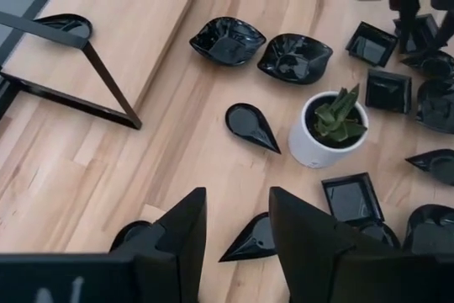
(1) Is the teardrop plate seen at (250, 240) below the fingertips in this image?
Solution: Yes.
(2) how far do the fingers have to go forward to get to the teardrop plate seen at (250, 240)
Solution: I'd say 17.3 centimetres.
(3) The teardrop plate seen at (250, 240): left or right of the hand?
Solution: It's right for the teardrop plate seen at (250, 240).
